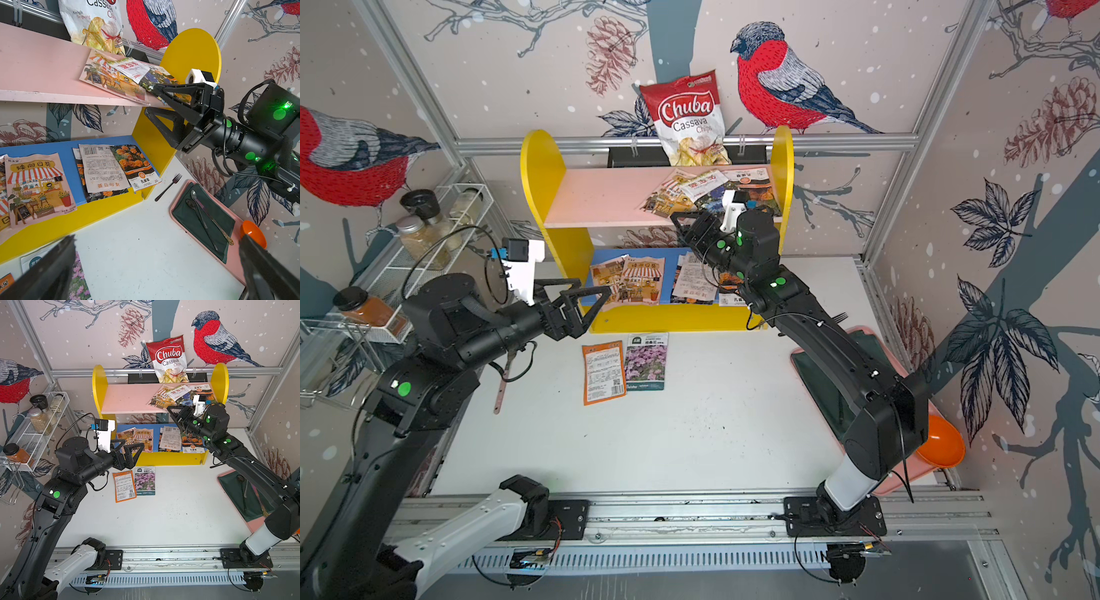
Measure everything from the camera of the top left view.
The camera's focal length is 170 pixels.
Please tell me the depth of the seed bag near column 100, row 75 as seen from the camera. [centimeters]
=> Approx. 28.1 cm.
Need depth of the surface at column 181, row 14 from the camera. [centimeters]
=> Approx. 61.2 cm.
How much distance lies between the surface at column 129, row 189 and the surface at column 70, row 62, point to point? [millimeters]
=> Approx. 320 mm.
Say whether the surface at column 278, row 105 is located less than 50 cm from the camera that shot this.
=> Yes.
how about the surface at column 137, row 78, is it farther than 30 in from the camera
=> No.
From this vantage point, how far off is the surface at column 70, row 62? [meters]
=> Approx. 0.283 m.
